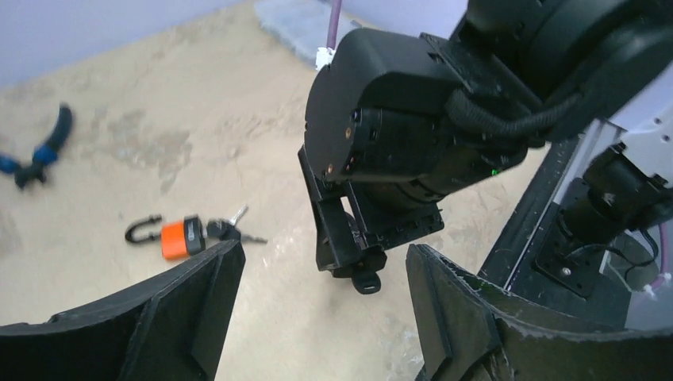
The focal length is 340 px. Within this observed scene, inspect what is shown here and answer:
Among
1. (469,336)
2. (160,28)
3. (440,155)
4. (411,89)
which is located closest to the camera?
(469,336)

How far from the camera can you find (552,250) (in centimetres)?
43.7

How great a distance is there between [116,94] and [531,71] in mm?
591

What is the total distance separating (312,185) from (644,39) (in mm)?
206

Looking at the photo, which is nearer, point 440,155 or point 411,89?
point 411,89

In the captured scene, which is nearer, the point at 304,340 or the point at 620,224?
the point at 304,340

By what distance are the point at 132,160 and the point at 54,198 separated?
0.097 m

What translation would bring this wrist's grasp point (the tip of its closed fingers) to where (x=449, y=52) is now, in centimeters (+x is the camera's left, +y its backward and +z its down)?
(-5.8, -1.1, -9.0)

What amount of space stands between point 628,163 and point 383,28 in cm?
60.8

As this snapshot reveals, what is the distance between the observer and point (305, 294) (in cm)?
37.5

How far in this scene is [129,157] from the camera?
0.460m

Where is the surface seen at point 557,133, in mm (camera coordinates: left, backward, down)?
(-93, -146, -26)

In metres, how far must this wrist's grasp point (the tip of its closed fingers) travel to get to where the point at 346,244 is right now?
0.117

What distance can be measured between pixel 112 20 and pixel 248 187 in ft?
1.376

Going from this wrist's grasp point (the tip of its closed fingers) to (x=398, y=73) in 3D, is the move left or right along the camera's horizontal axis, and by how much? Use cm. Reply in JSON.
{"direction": "right", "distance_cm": 2.9}

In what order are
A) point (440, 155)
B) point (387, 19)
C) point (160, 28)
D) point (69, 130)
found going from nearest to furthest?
point (440, 155), point (69, 130), point (160, 28), point (387, 19)

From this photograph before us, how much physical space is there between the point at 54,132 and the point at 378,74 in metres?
0.511

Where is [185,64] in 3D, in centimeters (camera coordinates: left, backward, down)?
(27.6, -59.8, -22.7)

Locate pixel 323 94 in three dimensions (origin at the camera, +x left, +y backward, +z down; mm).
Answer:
(9, -160, -47)

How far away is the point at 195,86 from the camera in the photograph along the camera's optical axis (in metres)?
0.563

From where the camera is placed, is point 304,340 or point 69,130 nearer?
point 304,340

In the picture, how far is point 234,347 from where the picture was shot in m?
0.334

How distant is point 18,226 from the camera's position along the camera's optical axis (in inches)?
15.06

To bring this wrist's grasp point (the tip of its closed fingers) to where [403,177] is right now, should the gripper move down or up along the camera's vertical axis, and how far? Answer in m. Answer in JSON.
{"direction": "up", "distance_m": 0.032}

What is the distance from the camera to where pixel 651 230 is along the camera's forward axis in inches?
18.51

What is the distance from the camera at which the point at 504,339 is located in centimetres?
6.3

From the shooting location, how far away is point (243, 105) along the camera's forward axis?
549 millimetres
